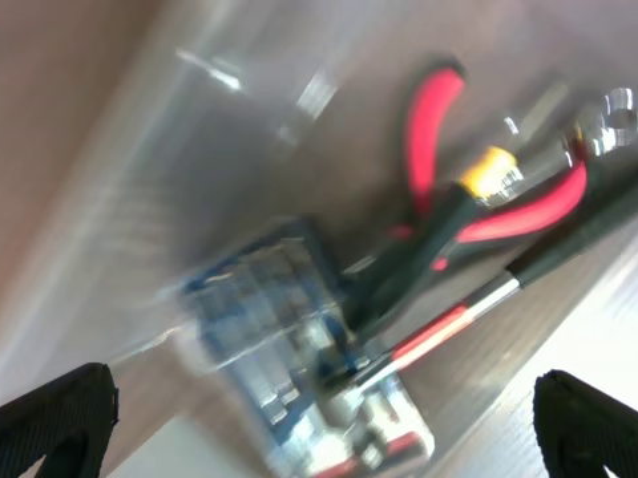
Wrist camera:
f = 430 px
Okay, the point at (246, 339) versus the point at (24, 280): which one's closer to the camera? The point at (246, 339).
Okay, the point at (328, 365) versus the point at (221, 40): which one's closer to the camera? The point at (328, 365).
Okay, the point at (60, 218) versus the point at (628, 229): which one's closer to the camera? The point at (628, 229).
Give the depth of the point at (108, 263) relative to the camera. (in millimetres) 245 millimeters.
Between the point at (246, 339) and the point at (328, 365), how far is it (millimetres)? 40 millimeters.
